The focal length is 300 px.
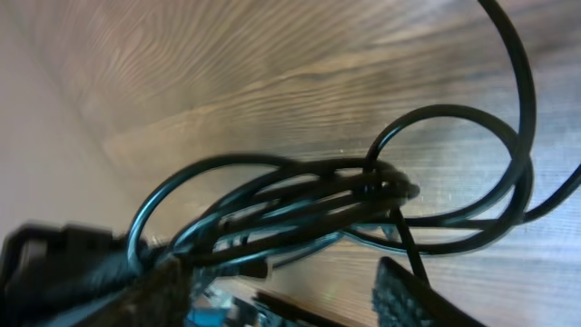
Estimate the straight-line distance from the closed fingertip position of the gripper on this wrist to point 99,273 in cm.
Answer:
8.9

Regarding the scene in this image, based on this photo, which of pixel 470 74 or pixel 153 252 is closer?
pixel 153 252

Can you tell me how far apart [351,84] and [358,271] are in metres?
0.227

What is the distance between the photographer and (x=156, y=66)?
407mm

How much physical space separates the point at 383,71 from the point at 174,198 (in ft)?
1.686

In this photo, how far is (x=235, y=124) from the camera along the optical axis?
360 millimetres

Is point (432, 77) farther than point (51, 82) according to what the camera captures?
No

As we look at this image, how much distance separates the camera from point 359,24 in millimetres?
213

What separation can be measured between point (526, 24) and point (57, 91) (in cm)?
86.8

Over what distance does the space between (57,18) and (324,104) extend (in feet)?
1.855

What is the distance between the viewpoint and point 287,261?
447mm

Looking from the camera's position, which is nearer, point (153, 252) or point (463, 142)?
point (153, 252)

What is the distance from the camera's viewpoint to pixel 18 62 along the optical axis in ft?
2.128

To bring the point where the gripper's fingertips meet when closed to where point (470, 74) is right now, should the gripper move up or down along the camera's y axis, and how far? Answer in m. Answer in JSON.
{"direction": "up", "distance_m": 0.090}

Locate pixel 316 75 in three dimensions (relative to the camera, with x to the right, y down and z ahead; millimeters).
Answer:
(25, -75, 257)

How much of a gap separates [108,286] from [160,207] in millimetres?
612

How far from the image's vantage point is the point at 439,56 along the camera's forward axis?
0.630ft

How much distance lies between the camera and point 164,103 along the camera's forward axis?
0.440 meters

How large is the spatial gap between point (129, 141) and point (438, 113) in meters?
0.594

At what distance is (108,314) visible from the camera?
57 millimetres

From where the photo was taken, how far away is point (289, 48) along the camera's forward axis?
0.854 feet

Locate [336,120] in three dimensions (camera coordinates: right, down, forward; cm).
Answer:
(4.3, -3.8, 26.7)

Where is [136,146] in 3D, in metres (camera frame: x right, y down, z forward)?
(-0.310, -0.031, 0.599)

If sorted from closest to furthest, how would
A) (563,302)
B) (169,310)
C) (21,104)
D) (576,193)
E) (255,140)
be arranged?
(169,310) < (576,193) < (563,302) < (255,140) < (21,104)

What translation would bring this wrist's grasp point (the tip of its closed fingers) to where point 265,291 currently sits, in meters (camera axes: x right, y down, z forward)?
(-0.042, 0.207, 0.456)

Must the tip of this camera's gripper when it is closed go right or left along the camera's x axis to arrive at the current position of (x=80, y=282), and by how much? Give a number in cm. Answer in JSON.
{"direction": "left", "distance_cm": 9.1}

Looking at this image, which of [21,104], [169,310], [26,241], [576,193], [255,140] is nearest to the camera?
[169,310]
